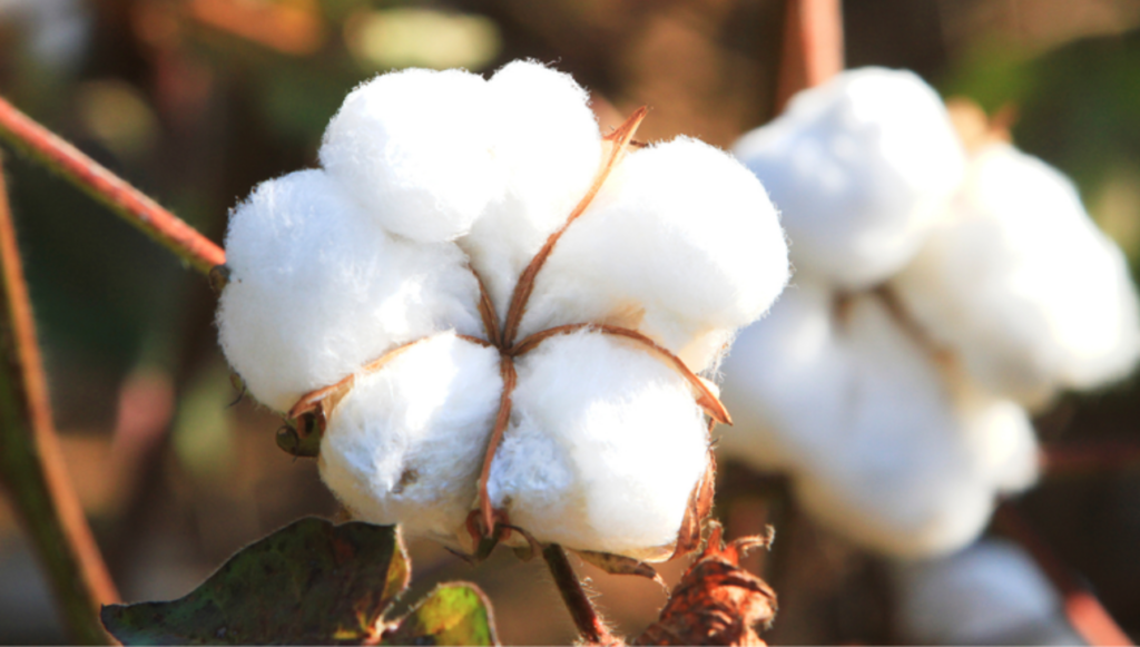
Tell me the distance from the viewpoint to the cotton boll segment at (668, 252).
The cotton boll segment at (668, 252) is at a depth of 19.8 centimetres.
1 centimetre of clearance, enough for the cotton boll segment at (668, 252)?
no
